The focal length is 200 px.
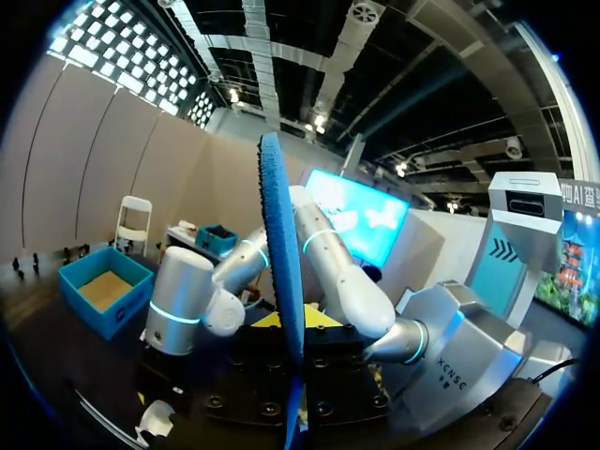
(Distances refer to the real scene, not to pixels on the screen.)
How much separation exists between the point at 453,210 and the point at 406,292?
6.74 m

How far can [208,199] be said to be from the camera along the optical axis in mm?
2446

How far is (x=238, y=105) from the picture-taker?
6.93 meters

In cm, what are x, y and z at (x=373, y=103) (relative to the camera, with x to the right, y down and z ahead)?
(211.2, -355.0, 447.0)

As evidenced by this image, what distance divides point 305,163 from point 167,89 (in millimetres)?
6405

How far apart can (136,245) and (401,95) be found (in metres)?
6.23

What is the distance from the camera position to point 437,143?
4.75m

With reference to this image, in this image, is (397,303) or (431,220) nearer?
(397,303)

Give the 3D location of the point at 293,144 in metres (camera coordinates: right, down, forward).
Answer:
(-0.191, -3.534, 7.733)

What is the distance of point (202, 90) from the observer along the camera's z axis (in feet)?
18.55

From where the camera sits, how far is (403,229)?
2188 mm

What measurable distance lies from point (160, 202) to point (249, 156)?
4.536 feet

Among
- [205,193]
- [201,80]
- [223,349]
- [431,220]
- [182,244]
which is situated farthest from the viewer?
[201,80]

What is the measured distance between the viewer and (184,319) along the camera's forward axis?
262 millimetres

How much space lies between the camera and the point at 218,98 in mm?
6664

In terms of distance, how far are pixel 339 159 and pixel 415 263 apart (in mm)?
6410

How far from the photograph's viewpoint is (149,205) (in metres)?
1.94

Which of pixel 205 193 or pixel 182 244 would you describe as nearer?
pixel 182 244

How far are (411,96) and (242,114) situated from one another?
6.75m

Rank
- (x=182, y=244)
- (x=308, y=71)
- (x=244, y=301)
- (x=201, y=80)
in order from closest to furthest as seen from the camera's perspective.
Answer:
1. (x=182, y=244)
2. (x=244, y=301)
3. (x=308, y=71)
4. (x=201, y=80)

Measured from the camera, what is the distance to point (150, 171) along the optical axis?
1.90m

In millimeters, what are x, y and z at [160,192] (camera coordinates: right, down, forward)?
(-1831, -494, 2145)

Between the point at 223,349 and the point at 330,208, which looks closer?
the point at 223,349
